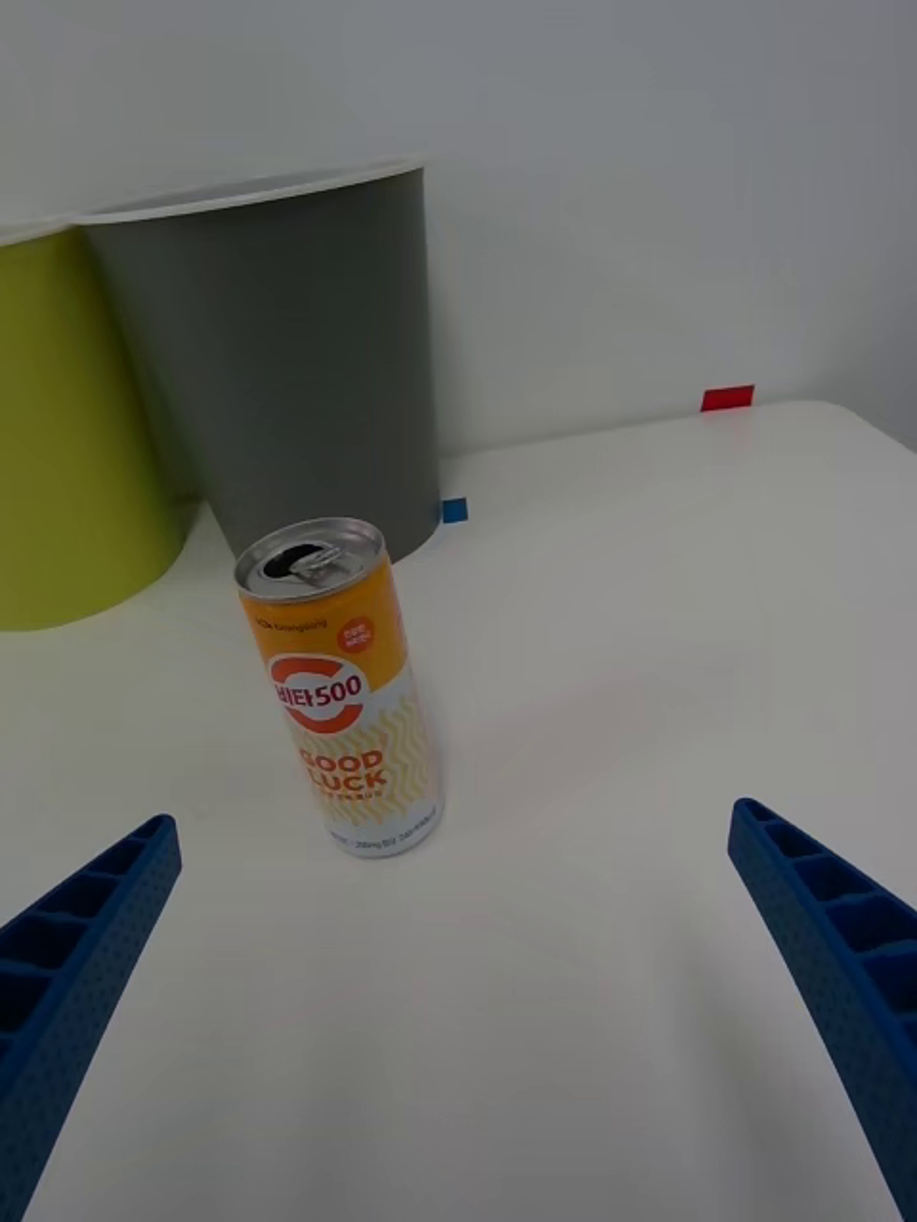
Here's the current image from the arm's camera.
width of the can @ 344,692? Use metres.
0.047
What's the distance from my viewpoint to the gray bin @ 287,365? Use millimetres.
411
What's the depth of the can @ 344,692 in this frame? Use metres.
0.256
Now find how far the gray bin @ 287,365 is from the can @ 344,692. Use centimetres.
23.1
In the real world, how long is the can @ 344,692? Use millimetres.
138
